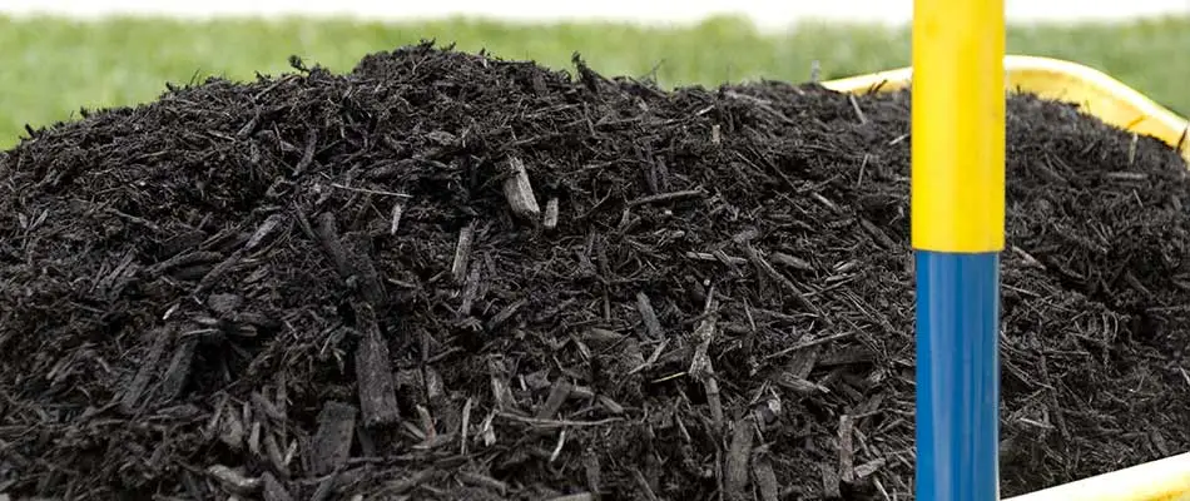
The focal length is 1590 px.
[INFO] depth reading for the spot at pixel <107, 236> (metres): 0.841
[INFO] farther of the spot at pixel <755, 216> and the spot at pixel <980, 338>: spot at pixel <755, 216>
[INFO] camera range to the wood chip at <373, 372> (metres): 0.779
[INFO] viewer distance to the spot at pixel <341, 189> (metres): 0.855
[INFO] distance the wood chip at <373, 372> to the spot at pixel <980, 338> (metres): 0.290
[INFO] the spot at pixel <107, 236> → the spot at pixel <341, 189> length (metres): 0.125
